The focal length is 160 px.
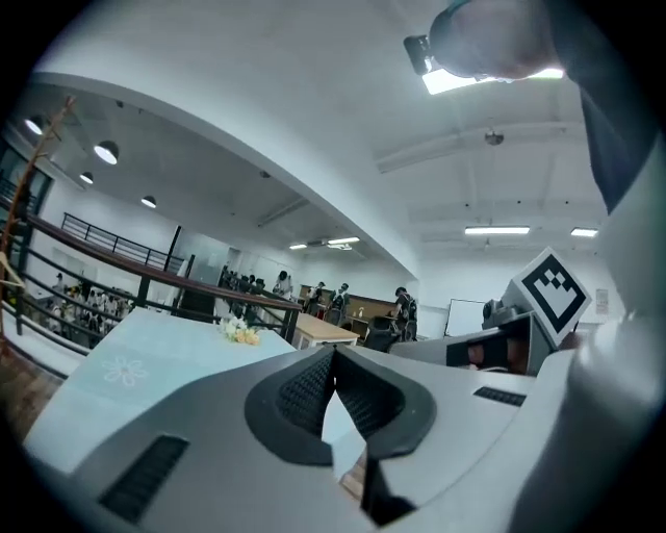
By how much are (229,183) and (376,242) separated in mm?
4441

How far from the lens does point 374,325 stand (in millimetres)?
1344

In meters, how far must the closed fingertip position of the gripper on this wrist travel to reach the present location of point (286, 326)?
1.590

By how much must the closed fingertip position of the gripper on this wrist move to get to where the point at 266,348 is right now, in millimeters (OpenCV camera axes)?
(-429, 458, 791)

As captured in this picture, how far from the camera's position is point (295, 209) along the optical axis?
4402 mm

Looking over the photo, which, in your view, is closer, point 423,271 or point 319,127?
point 319,127

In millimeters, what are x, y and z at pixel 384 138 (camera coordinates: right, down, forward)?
(788, -1979, 1938)

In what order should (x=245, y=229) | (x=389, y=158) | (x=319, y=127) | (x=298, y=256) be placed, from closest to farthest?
(x=319, y=127) → (x=389, y=158) → (x=245, y=229) → (x=298, y=256)

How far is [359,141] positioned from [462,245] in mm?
3587

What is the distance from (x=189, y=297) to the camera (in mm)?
4379

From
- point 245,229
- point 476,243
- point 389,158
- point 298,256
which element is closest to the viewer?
point 389,158

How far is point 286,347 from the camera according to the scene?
40.17 inches

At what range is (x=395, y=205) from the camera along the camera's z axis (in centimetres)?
286.0

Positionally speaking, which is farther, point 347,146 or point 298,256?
point 298,256

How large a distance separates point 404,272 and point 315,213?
295.8 centimetres

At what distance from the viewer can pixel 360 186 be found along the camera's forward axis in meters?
2.058

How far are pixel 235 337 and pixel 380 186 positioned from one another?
109.65 inches

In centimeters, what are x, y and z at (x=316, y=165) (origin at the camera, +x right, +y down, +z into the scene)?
(-17.2, -112.2, 152.0)

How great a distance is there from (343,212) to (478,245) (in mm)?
3890

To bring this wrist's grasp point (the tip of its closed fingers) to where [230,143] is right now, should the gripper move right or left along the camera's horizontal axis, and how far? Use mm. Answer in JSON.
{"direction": "left", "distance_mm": 866}

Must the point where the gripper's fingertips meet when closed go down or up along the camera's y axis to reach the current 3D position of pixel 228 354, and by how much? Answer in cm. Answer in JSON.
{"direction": "down", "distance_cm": 38.6}

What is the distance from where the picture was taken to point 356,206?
1994 mm

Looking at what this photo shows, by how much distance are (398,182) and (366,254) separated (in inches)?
115.54

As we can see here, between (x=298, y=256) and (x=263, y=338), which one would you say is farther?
(x=298, y=256)

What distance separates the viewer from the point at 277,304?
1.385 metres

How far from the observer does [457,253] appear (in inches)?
139.83

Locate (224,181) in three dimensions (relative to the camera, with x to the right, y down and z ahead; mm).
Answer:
(-3135, -2514, 3679)
